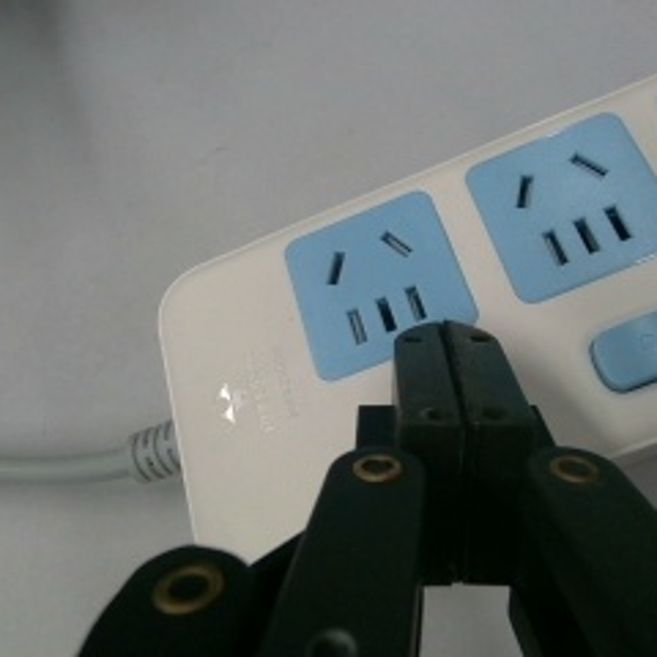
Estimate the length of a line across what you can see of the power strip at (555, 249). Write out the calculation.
Actual size ≈ 7.0 cm
Endpoints: (513, 135), (633, 456)
Size in pixels = √((633 − 513)² + (456 − 135)²) = 343 px
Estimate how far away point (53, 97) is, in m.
0.216
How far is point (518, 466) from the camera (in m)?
0.073
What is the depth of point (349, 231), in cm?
12.8
